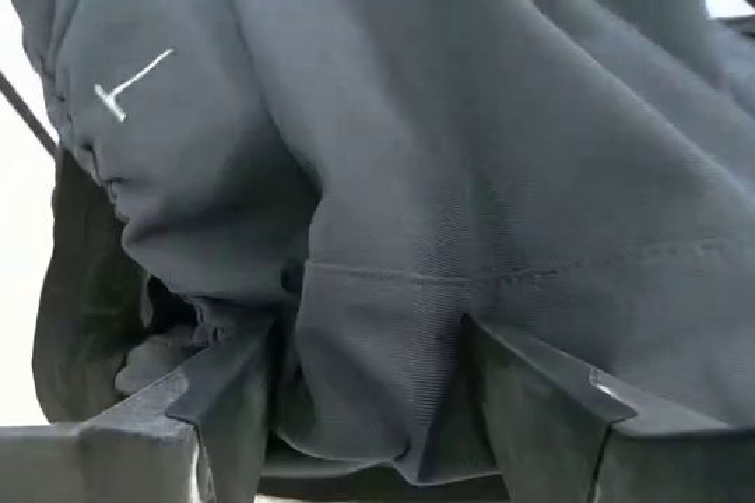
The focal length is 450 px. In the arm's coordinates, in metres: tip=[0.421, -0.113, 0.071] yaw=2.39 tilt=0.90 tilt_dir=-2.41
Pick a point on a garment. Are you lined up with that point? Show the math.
Garment: at (494, 154)
Spot straight below the gripper: (370, 335)
Gap right in the image ≈ 0.024 m
Gap up in the image ≈ 0.030 m
Image right, in the arm's axes = (cos(yaw), sin(yaw)) = (cos(2.39), sin(2.39)) = (-0.731, 0.683)
Image up, in the arm's axes = (-sin(yaw), cos(yaw)) = (-0.683, -0.731)
Move = gap right × image right + gap up × image up = 0.024 × (-0.731, 0.683) + 0.030 × (-0.683, -0.731) = (-0.038, -0.006) m
Target = tip + move = (0.421, -0.113) + (-0.038, -0.006) = (0.383, -0.119) m
Length of the move = √((-0.038)² + (-0.006)²) = 0.038 m
Lined up (within 0.02 m)? 0.038 ≥ 0.02, so no
